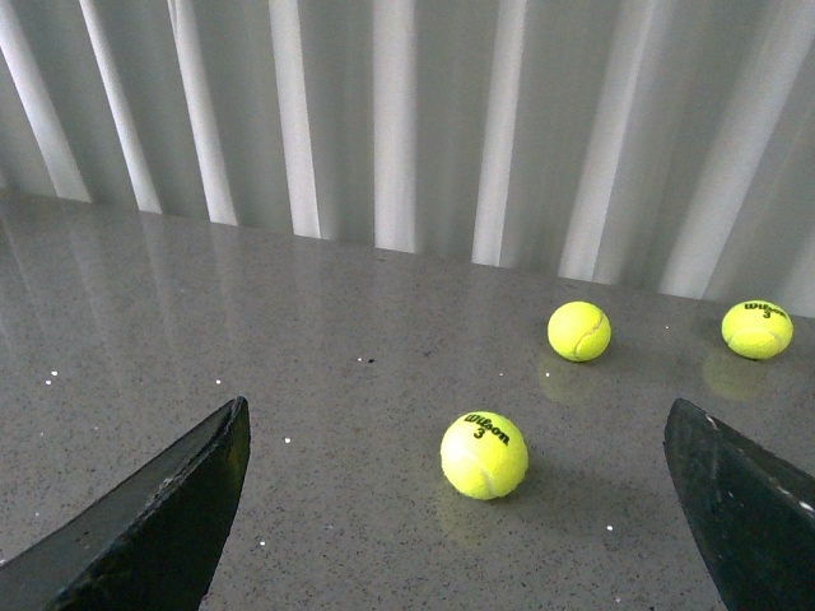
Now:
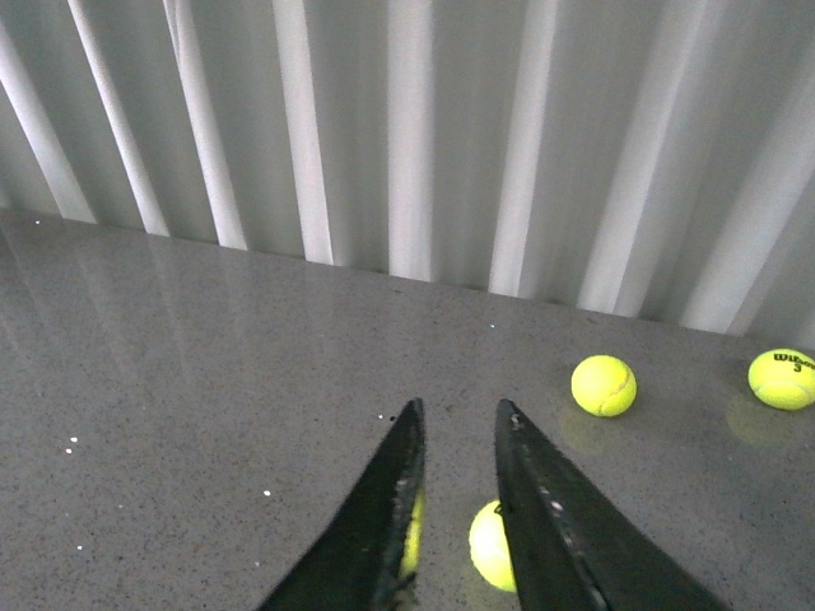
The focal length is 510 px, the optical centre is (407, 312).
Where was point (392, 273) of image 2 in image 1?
[378, 245]
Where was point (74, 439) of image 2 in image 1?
[54, 373]
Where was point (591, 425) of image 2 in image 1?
[567, 370]
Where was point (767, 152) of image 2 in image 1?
[731, 111]
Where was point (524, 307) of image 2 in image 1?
[505, 274]
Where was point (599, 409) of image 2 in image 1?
[573, 350]
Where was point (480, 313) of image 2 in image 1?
[462, 278]
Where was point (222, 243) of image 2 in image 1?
[212, 219]
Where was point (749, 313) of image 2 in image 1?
[723, 277]
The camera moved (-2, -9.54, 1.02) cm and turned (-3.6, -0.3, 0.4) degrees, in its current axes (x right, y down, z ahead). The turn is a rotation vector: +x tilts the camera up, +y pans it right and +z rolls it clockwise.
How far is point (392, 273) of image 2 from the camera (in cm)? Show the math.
Match in image 1: (378, 245)
Lens distortion: small
With the camera's turn undone = (378, 245) rotated by (3.6, 0.3, -0.4) degrees = (380, 212)
Disparity in y = 212 - 273 = -61 px
Pixels from centre = 212 - 312 = -100 px
Depth = (focal length * move down - pixels from centre * move ahead) / disparity = (510 * (-9.54) - (-100) * 1.02) / (-61) = (-4865.4 - (-102)) / (-61) = -4763.4 / (-61) = 78.1 cm
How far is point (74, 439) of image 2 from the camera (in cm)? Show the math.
Match in image 1: (54, 373)
Lens distortion: small
With the camera's turn undone = (54, 373) rotated by (3.6, 0.3, -0.4) degrees = (60, 343)
Disparity in y = 343 - 439 = -96 px
Pixels from centre = 343 - 312 = 31 px
Depth = (focal length * move down - pixels from centre * move ahead) / disparity = (510 * (-9.54) - 31 * 1.02) / (-96) = (-4865.4 - 31.62) / (-96) = -4897.02 / (-96) = 51.0 cm
